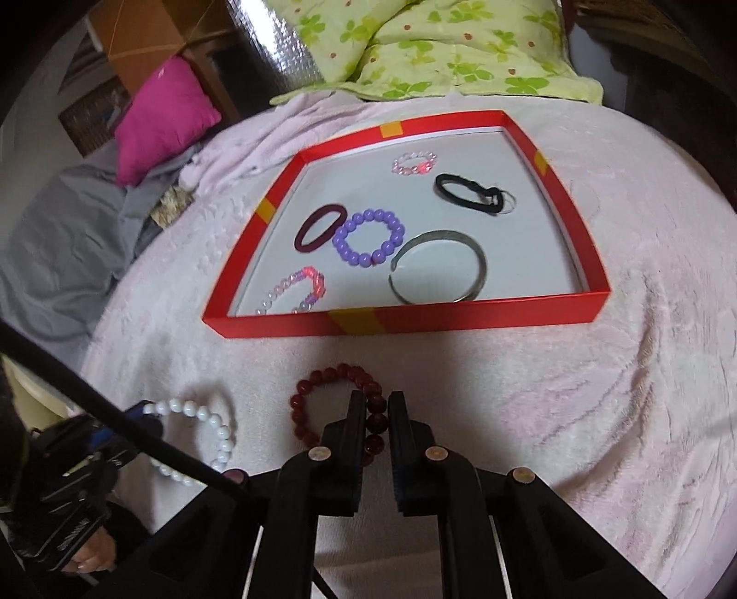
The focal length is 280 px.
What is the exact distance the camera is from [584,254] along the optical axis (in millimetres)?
130

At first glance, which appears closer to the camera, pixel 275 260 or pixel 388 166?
pixel 275 260

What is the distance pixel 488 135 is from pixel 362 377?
0.967 feet

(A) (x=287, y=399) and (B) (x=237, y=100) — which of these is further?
(B) (x=237, y=100)

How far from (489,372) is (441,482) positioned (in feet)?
0.256

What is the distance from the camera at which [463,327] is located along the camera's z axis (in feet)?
0.482

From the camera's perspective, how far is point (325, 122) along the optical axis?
0.427 m

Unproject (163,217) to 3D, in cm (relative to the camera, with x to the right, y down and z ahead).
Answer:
(-49.9, -25.6, 50.0)

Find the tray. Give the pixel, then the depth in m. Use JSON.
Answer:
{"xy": [415, 320], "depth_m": 0.146}

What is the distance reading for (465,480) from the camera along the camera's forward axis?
0.066 m

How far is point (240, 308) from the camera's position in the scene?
21.8 centimetres

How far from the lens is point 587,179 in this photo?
0.600 feet

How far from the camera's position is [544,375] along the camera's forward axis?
0.404 feet

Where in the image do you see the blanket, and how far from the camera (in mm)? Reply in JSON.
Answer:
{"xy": [599, 392], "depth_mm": 108}

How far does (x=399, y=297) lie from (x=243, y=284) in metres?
0.143

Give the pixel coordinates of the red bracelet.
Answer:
(341, 406)

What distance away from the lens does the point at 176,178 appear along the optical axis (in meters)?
0.525

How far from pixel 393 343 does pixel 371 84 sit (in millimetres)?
682

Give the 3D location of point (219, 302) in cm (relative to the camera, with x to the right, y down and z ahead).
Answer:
(-12.4, -1.8, 20.3)

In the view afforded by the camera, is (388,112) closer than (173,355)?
No
